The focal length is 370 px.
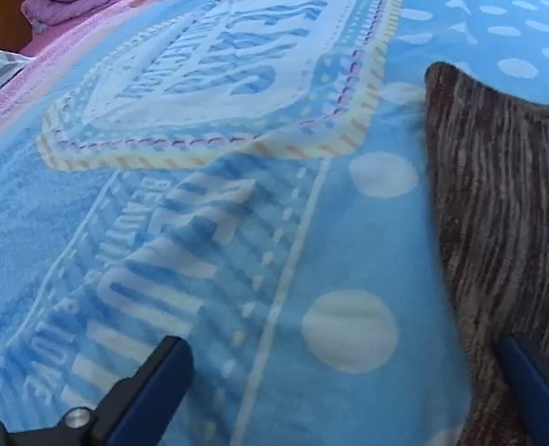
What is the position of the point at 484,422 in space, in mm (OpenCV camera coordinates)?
(56, 56, 78)

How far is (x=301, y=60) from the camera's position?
0.24 meters

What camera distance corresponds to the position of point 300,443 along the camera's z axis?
3.61 inches

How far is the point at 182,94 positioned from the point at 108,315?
167mm

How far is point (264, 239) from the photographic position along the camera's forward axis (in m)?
0.14

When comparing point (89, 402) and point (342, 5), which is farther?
point (342, 5)

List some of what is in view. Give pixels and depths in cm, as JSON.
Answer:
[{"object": "bed", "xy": [242, 245], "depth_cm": 14.2}]

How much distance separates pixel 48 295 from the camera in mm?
147

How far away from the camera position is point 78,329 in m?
0.13

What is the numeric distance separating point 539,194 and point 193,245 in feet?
0.47

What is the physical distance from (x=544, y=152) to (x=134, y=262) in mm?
190

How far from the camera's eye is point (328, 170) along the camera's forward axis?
6.27 inches

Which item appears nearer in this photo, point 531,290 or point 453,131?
point 531,290

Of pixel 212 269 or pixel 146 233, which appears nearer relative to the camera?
pixel 212 269

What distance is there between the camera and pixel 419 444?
0.272 feet

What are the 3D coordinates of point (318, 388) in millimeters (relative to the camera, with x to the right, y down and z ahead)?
(12, 49, 101)

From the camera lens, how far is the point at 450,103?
150 mm

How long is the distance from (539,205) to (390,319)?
76 mm
